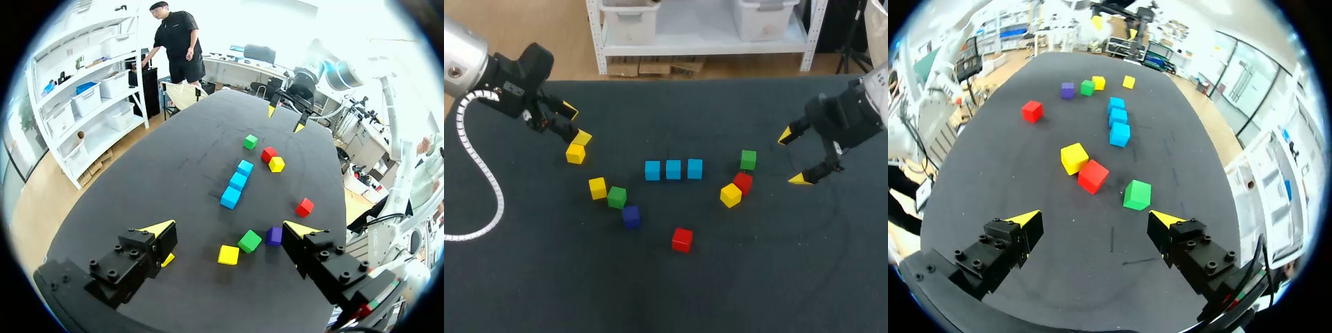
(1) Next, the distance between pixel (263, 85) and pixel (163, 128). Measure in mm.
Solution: 1647 mm
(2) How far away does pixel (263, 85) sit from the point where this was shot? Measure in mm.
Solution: 1613 mm
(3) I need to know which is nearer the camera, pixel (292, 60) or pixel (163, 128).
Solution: pixel (163, 128)
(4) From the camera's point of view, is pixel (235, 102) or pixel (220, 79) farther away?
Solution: pixel (220, 79)
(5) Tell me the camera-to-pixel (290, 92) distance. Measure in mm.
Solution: 374 mm
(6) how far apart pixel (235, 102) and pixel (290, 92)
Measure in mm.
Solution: 342 mm
